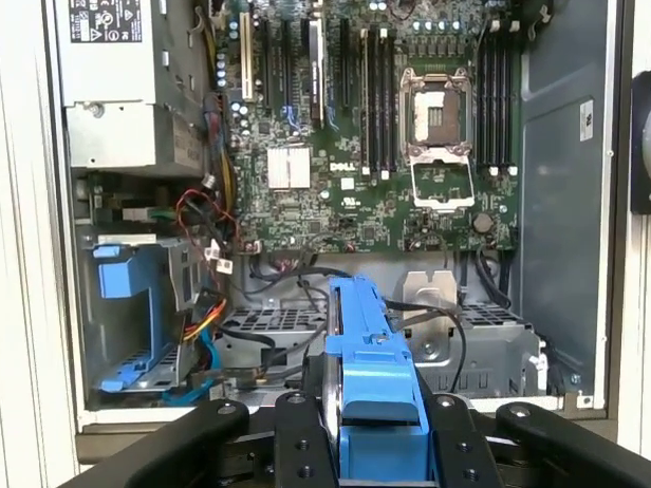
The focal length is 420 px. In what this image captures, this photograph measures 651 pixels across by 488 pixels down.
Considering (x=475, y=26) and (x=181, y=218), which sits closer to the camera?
(x=181, y=218)

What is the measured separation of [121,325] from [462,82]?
0.41 m

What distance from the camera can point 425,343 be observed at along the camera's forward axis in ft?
1.25

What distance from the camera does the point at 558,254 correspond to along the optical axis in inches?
14.98

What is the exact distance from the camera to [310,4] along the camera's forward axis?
0.44 meters

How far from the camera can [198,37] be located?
39.9cm

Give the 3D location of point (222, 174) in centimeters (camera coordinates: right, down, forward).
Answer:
(-9.4, -6.3, 38.2)

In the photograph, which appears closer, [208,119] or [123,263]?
[123,263]

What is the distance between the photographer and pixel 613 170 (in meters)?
0.31

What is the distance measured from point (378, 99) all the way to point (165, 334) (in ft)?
1.04

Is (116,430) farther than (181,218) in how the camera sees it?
No

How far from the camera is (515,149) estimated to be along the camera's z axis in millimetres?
449

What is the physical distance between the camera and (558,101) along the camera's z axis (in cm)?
38.3

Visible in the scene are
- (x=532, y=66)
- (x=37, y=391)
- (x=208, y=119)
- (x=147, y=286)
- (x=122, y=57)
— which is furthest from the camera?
(x=37, y=391)

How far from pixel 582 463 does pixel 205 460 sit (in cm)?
8.5

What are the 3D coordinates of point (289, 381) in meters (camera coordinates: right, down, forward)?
(-0.032, 0.120, 0.364)

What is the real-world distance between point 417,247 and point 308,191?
134mm

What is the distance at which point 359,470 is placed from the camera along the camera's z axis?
0.10 m

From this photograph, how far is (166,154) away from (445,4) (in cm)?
32.8

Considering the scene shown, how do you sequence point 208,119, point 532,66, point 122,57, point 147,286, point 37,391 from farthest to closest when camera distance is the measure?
1. point 37,391
2. point 532,66
3. point 208,119
4. point 147,286
5. point 122,57

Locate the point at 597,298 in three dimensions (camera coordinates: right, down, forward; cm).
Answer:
(21.0, 4.2, 31.9)

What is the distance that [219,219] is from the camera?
0.40m

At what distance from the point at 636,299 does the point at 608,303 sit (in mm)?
242
